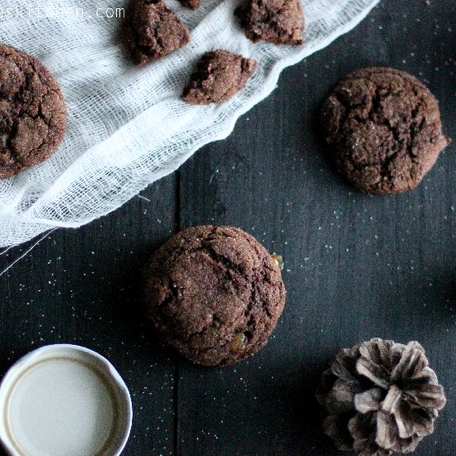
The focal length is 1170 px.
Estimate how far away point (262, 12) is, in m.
0.534
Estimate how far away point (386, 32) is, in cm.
57.1
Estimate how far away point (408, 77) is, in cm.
56.6
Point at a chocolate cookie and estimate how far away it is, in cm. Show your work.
Pixel: (215, 294)
Edges: (167, 243), (261, 346)
Apparent span = √((261 - 167)² + (346 - 243)²) = 139 px
Actual span ≈ 6.3 cm
Depth = focal length × actual span / apparent span = 1170 × 6.3 / 139 = 53.0 cm
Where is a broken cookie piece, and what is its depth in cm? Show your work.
Pixel: (218, 77)
Edges: (182, 99), (252, 59)
Apparent span = √((252 - 182)² + (99 - 59)²) = 81 px
Actual span ≈ 3.7 cm
Depth = focal length × actual span / apparent span = 1170 × 3.7 / 81 = 53.4 cm
